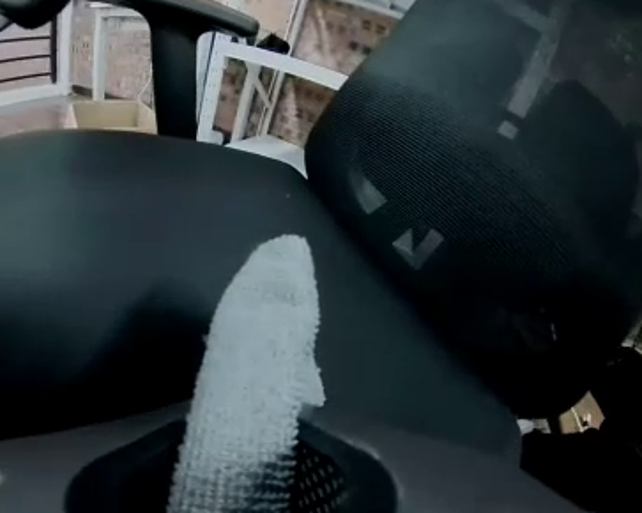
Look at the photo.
**Question:** For the log: distance between point (39, 76) and point (298, 225)? Give it in centimeters.
**Answer:** 314.9cm

**Question:** How far do you reckon point (389, 260) is from point (220, 128)? Give it in centimeters.
**Answer:** 166.1cm

**Question:** what depth is point (391, 420) at
Give it in centimeters.
**Answer:** 15.5cm

**Question:** Estimate the real-world distance between point (190, 239) and point (356, 133). Give it in centimeters.
**Answer:** 28.6cm

**Question:** Relative to point (298, 225), how far back does point (39, 76) sit? Give it in centimeters.
**Answer:** 101.6cm

**Question:** Find the distance between point (389, 260) and the camera. Give it in centimeters.
**Answer:** 33.4cm

**Question:** Determine whether point (220, 128) is located at a distance greater than 300cm from the camera.
**Answer:** Nope

**Question:** What's the camera depth reading for point (356, 133)? Give it in centimeters.
**Answer:** 36.7cm

